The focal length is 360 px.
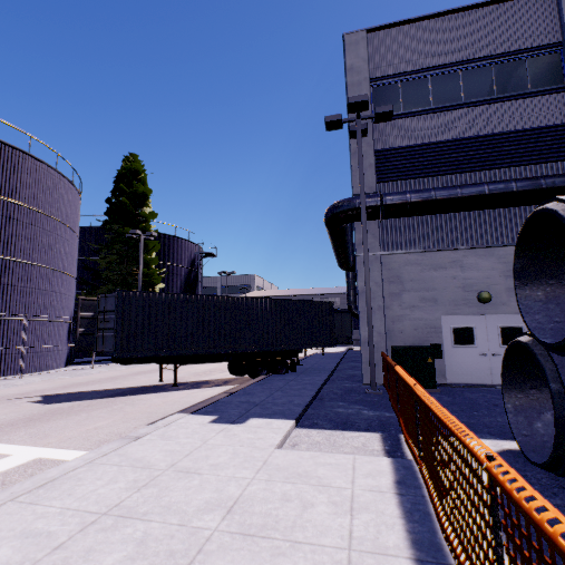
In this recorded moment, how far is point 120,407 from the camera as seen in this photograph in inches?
407

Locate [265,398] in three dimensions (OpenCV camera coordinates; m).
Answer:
(-0.52, 3.36, 10.31)

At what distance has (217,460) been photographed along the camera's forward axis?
17.2ft

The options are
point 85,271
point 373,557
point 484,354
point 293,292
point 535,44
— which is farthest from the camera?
point 293,292

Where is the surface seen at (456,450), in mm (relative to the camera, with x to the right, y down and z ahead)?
(1371, 1341, 2943)

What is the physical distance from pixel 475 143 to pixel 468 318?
684 cm

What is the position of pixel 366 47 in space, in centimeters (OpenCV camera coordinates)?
(357, -1019, 1576)

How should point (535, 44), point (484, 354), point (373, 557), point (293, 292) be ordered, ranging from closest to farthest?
point (373, 557)
point (484, 354)
point (535, 44)
point (293, 292)

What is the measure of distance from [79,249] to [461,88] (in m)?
31.7

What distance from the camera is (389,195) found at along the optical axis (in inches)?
530

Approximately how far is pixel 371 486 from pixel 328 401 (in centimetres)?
625

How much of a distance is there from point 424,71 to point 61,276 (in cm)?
2252

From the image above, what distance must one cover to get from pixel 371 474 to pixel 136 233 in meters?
26.3

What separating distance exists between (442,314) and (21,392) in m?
16.3

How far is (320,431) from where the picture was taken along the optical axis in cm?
737

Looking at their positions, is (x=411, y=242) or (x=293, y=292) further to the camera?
(x=293, y=292)

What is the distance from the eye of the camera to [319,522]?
3571 millimetres

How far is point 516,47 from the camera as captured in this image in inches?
578

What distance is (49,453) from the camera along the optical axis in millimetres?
6275

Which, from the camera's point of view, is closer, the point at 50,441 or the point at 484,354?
the point at 50,441

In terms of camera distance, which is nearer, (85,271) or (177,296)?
(177,296)

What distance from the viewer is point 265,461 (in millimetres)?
5208

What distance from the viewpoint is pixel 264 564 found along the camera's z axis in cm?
290
